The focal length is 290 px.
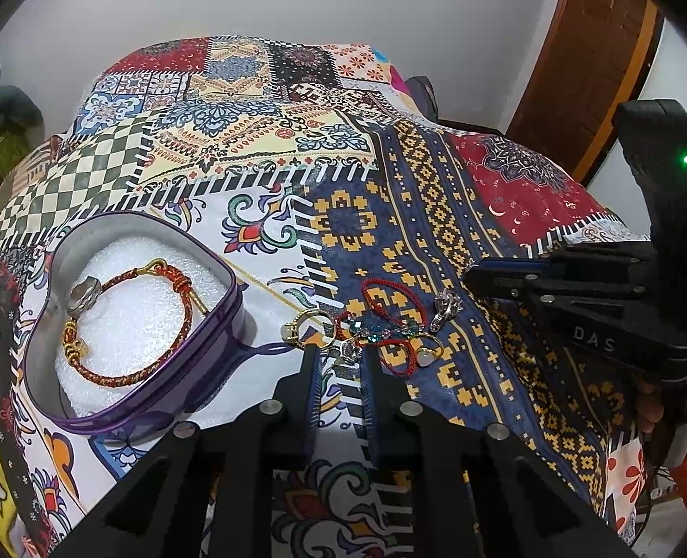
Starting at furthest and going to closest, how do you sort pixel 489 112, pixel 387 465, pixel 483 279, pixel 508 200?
1. pixel 489 112
2. pixel 508 200
3. pixel 483 279
4. pixel 387 465

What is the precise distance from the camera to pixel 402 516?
79 millimetres

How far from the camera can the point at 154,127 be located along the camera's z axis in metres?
0.163

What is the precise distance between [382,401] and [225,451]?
0.050m

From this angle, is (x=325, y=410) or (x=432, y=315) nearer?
(x=325, y=410)

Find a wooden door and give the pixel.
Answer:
[586,67]

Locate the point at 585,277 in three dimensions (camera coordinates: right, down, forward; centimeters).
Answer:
(14.8, -0.1, 12.7)

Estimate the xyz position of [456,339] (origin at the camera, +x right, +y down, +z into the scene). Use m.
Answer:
(0.058, 0.031, 0.135)

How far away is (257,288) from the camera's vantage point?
13.3cm

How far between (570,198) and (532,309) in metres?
0.182

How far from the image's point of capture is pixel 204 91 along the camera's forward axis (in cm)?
38.3

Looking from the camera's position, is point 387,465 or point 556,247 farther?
point 556,247

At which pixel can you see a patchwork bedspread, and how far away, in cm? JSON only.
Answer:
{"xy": [258, 123], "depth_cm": 18.4}

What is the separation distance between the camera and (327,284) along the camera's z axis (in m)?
0.143

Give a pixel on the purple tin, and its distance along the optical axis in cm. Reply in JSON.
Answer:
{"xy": [124, 401], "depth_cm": 6.6}

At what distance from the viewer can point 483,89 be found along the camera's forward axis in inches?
55.73

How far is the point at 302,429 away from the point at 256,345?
5.4 centimetres

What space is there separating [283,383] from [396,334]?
0.061 m

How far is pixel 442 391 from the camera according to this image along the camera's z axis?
0.116 meters

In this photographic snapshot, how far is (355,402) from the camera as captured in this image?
10.9 cm
